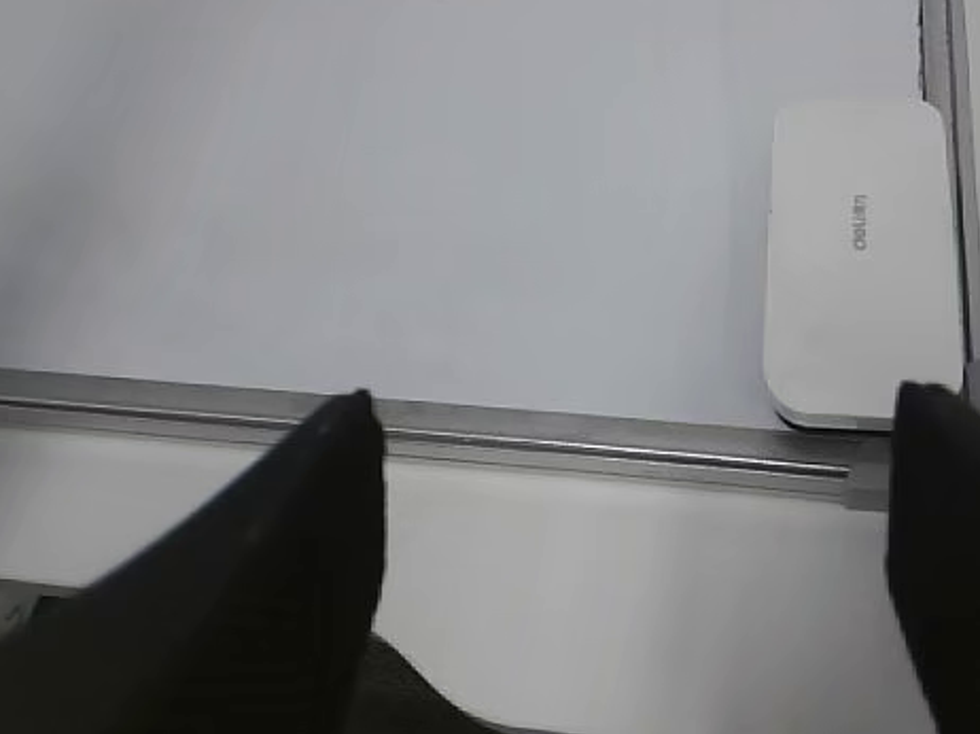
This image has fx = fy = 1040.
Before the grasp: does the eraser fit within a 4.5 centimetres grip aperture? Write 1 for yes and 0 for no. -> 0
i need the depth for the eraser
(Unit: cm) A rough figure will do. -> approx. 35 centimetres
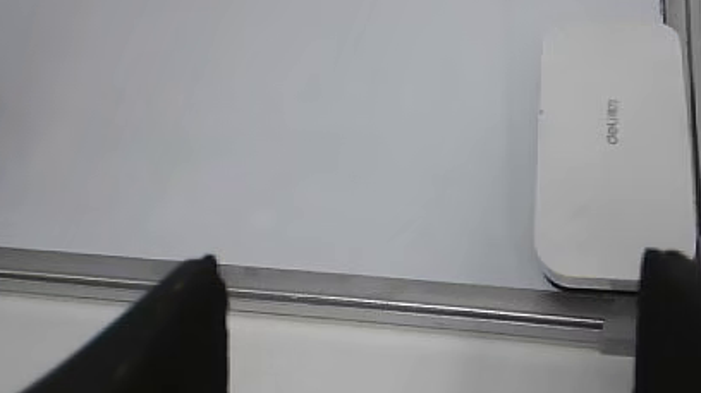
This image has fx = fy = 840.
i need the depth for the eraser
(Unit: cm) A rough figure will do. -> approx. 35 centimetres
